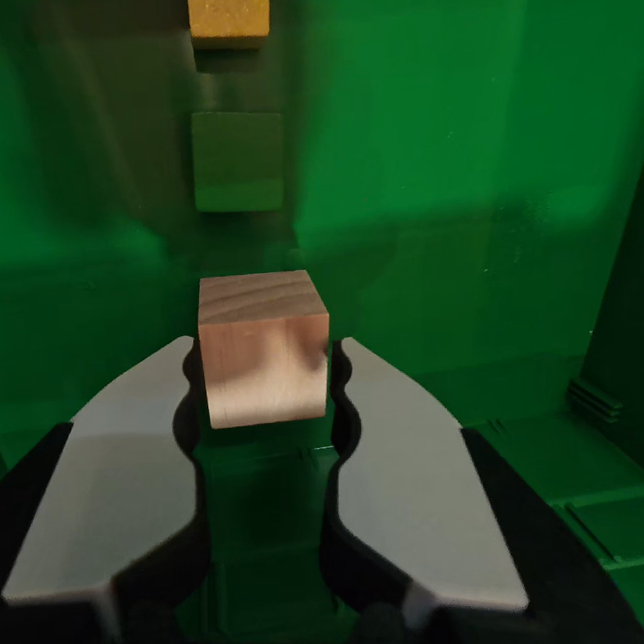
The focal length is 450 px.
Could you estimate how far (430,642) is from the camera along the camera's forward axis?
64 millimetres

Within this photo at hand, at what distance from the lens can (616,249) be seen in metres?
0.201

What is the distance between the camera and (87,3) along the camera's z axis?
126mm

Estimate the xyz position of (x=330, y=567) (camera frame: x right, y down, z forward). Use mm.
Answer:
(1, 43, 74)

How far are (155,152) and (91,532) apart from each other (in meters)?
0.119

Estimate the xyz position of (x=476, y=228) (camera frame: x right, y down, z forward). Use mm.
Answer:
(56, -33, 182)

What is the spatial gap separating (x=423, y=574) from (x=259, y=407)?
3.33 inches

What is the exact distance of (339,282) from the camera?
0.582ft

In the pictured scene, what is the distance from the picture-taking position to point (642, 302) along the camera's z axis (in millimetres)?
193

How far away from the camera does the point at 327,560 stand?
75 mm

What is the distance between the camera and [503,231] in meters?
0.186

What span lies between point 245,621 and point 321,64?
0.180 meters

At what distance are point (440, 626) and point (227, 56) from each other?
0.150 m

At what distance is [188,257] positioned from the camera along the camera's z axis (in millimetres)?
159

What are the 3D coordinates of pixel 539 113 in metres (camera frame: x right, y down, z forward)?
(0.071, -0.068, 0.171)

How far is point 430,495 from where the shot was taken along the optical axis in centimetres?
7.9
